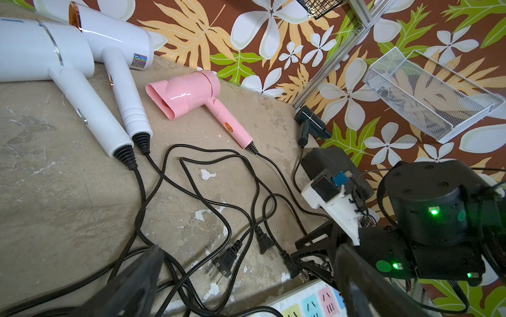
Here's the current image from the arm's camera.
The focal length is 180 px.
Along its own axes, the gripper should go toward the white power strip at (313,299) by 0.094 m to the right and 0.213 m down.
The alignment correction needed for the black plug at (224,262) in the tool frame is 0.036 m to the left and 0.136 m down.
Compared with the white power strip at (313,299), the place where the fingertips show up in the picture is higher.
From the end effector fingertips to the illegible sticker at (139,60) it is 0.396 m.
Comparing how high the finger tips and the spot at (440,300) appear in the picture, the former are higher.
